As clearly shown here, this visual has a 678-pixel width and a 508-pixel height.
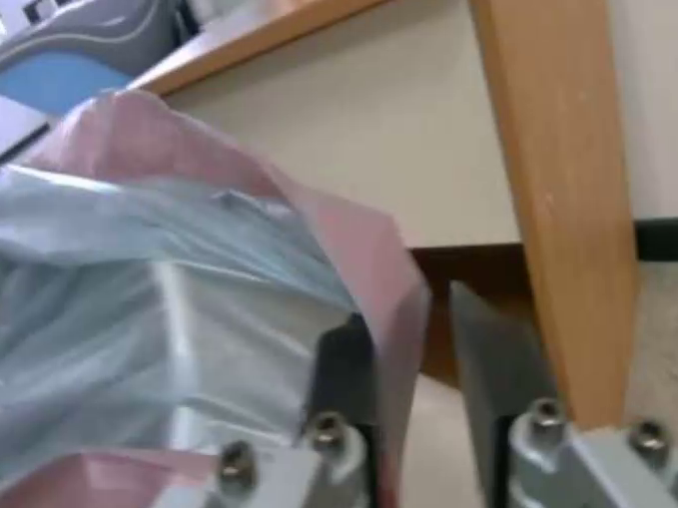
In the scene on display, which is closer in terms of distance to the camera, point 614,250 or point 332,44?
point 332,44

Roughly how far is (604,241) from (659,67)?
0.194 meters

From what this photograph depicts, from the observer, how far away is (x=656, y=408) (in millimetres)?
530

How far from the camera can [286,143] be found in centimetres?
44.4

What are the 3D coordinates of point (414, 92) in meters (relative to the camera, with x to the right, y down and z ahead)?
(0.056, -0.088, 0.352)

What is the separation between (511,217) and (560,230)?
0.063 meters

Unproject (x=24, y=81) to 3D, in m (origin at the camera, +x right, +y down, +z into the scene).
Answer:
(-2.449, -1.011, 4.046)

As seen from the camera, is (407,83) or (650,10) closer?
(407,83)

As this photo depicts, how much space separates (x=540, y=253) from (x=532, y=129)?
7.1 centimetres

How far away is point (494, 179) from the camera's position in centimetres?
35.4

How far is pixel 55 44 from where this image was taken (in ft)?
13.094

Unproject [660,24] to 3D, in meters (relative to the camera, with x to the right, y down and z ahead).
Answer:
(0.377, -0.203, 0.541)

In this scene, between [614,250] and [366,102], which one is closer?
[366,102]

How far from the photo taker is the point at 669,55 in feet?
1.803

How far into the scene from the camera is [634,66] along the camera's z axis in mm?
574

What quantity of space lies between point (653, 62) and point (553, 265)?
332 millimetres

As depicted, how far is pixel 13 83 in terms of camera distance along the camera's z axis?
13.243ft

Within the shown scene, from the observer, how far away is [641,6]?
542mm

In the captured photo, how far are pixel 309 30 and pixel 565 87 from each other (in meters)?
0.229

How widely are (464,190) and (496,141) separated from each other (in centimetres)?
4.3

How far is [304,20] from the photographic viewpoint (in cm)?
34.0
